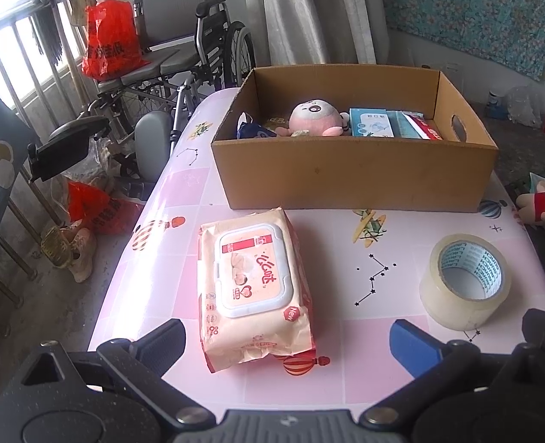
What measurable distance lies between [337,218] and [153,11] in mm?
1458

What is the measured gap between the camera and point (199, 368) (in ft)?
1.02

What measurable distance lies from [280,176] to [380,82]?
32.5cm

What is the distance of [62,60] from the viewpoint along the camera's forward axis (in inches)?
48.15

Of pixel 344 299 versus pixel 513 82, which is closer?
pixel 344 299

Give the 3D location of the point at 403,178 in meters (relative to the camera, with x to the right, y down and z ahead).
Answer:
(0.166, -0.057, 0.384)

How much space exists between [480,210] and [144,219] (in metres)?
0.53

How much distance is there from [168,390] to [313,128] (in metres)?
0.49

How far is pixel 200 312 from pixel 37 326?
1078mm

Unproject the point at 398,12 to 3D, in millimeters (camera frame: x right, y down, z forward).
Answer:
(617, -1079, 1278)

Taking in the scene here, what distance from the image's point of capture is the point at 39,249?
120.5 cm

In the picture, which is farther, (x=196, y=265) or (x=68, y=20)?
(x=68, y=20)

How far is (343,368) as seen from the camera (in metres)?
0.29

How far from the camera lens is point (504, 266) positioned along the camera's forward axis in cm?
28.4

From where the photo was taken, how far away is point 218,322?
0.29m

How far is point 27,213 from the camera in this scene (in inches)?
45.41

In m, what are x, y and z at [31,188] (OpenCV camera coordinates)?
(-1.086, -0.173, 1.141)

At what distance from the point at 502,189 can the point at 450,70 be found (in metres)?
1.46

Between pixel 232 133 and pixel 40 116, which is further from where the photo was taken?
pixel 40 116

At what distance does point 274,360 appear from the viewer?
30.9 centimetres

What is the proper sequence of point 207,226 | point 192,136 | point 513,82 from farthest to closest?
point 513,82
point 192,136
point 207,226

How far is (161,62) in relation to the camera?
3.369 feet

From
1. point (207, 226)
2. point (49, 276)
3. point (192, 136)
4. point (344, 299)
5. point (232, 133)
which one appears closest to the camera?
point (344, 299)
